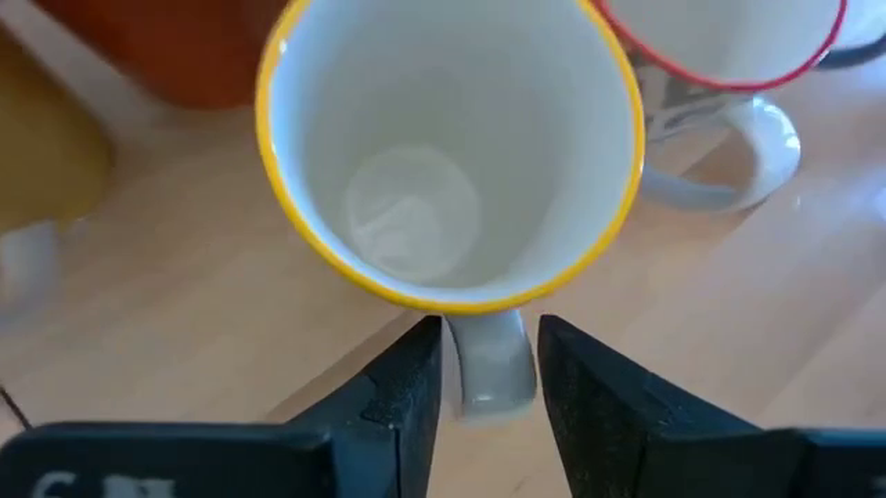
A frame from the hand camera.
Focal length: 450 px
Query: Give the distance from the end effector fingertips to the handle at x=493, y=347. Answer in inches. Number only.
Result: 0.4
